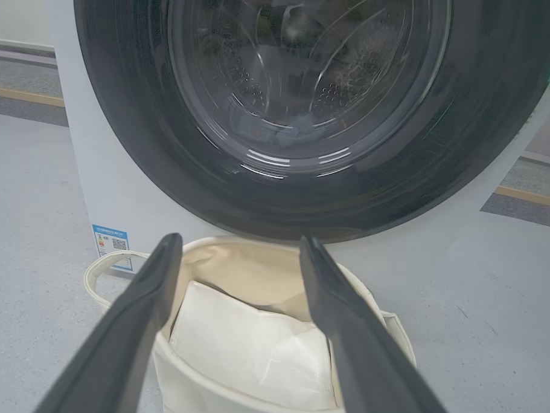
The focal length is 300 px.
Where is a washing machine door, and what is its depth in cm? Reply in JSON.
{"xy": [493, 109], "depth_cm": 29.1}
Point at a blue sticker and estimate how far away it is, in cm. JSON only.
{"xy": [112, 242], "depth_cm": 56.4}
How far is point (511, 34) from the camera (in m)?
0.257
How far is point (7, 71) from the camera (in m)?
1.208
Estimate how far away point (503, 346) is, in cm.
63.4
